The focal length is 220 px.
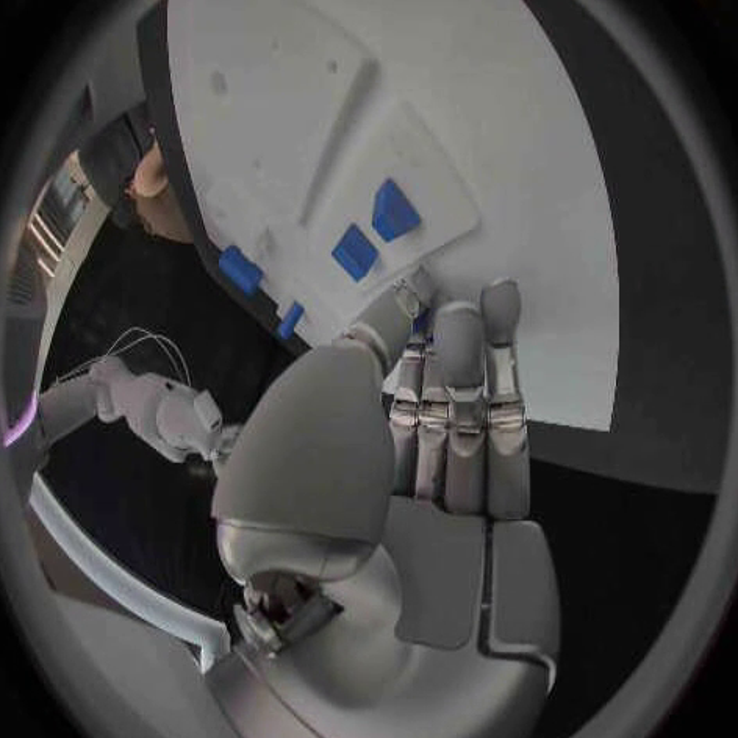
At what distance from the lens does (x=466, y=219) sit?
2.86 inches

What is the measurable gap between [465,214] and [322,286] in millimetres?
145

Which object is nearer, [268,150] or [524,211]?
[524,211]

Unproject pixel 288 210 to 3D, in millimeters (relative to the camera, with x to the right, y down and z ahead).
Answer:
(-56, -88, 125)

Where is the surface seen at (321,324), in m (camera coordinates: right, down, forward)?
(-0.057, -0.043, 0.247)

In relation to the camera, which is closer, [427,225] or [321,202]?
[427,225]

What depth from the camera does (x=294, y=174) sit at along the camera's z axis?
3.83 inches

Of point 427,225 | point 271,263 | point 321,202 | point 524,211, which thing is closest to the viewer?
point 524,211

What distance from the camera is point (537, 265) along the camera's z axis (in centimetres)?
7.4

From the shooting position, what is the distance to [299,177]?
0.10 metres

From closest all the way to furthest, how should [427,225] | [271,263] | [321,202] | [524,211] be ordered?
[524,211] < [427,225] < [321,202] < [271,263]

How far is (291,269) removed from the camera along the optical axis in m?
0.20

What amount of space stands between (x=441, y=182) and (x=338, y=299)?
5.41 inches

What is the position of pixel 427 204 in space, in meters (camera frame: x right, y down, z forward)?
(0.025, -0.056, 0.078)

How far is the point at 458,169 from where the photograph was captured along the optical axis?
0.07 m

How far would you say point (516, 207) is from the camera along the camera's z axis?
6.2 centimetres

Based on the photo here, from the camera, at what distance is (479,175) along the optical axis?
0.06 metres

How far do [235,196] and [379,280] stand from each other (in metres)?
0.14

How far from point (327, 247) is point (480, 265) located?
0.336ft

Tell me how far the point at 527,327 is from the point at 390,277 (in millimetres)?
88

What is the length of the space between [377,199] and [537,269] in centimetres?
7.7

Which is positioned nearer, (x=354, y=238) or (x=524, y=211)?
(x=524, y=211)

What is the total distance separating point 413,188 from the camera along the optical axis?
0.07 meters
